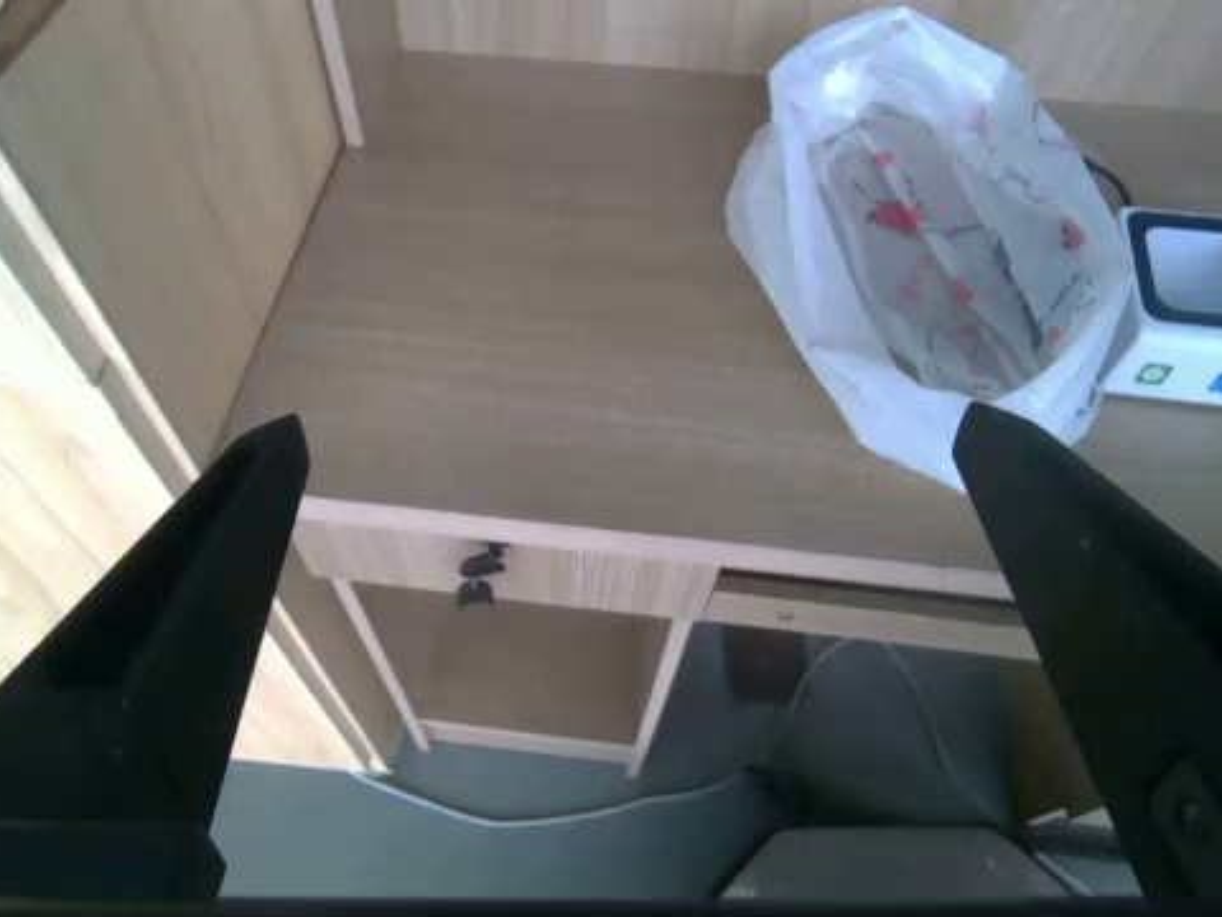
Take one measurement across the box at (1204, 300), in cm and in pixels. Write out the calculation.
Physical span ≈ 11.3 cm
Opposite edges: (1196, 401), (1212, 218)
Span in pixels = √((1212 - 1196)² + (401 - 218)²) = 184 px
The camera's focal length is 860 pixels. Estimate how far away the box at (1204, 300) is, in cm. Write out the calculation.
Distance from the camera = focal length × physical span / span in pixels = 860 × 11.3 / 184 = 52.8 cm
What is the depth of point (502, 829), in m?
1.011
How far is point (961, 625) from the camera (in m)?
0.549
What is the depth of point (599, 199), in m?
0.619
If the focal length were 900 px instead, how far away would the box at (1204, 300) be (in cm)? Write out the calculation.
Distance from the camera = focal length × physical span / span in pixels = 900 × 11.3 / 184 = 55.3 cm
